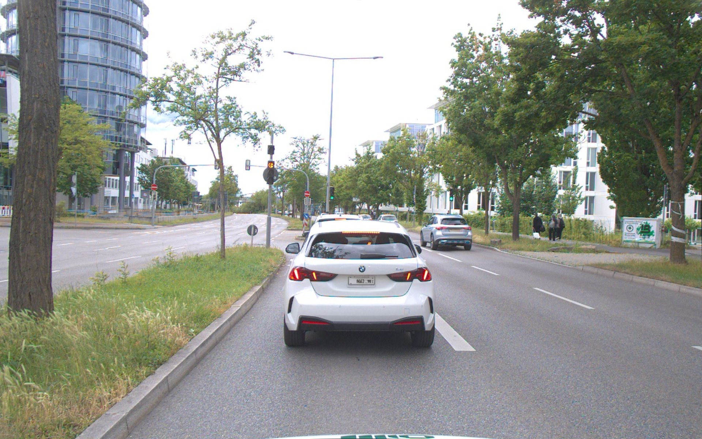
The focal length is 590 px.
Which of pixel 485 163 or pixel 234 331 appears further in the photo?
pixel 485 163

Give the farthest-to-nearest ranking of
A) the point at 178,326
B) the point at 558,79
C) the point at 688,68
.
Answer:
the point at 558,79, the point at 688,68, the point at 178,326

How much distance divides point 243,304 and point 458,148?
32.2 metres

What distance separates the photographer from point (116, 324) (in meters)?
6.44

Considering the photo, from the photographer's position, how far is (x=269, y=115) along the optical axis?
15.9 meters

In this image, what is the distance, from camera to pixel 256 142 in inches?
594

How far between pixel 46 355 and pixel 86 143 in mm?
50668

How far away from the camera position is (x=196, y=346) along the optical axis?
6.36m

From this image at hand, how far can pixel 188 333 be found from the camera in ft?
22.7

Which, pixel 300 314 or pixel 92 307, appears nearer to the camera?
pixel 300 314

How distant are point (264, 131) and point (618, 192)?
2442cm

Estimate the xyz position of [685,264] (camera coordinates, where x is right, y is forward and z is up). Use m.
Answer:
(8.79, 15.79, -1.24)

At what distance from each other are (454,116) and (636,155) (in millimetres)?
10412

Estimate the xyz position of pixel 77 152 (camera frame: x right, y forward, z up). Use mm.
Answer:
(-24431, 51596, 5331)

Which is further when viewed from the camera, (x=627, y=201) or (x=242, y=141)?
(x=627, y=201)

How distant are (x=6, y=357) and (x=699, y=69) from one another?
1744cm

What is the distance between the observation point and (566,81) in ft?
64.9

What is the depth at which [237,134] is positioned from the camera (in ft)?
50.5

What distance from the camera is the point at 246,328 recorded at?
8131 millimetres

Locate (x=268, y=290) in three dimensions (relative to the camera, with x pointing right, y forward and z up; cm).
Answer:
(-186, 1237, -149)

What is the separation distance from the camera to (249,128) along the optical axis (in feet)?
51.5

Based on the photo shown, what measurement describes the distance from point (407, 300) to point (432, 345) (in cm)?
58

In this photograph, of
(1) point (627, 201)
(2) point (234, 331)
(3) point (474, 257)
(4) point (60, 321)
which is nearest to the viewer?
(4) point (60, 321)
